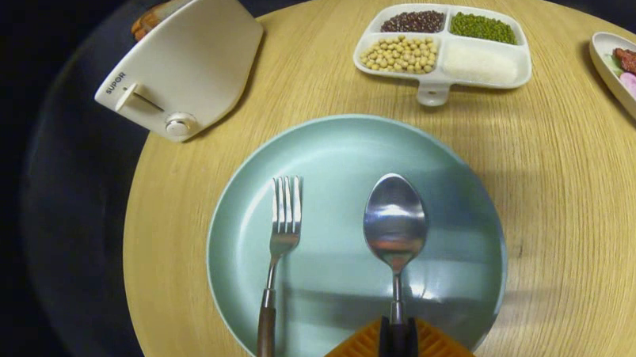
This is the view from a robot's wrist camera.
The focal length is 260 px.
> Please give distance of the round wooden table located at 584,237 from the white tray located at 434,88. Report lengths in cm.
17.1
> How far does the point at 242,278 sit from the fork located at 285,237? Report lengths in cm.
5.6
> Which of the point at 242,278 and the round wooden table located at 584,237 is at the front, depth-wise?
round wooden table located at 584,237
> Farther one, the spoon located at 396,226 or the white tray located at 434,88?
white tray
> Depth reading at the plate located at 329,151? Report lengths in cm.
19.4
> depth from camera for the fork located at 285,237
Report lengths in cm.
18.9
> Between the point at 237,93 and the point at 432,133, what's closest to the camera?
point at 432,133
